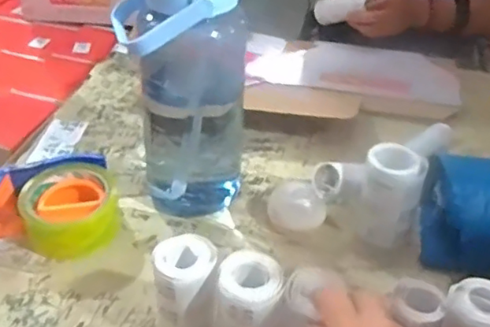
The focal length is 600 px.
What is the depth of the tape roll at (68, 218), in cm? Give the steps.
Edge pixels: (18, 212), (120, 212)
Real size ≈ 10.7 cm
Apparent size = 120 − 18 = 102 px
Distance = focal length × real size ÷ apparent size = 600 × 10.7 ÷ 102 = 62.9 cm
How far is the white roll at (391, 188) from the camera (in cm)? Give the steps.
Edge pixels: (401, 144), (376, 246)
Real size ≈ 10.6 cm
Apparent size = √((401 − 376)² + (246 − 144)²) = 105 px
Distance = focal length × real size ÷ apparent size = 600 × 10.6 ÷ 105 = 60.6 cm
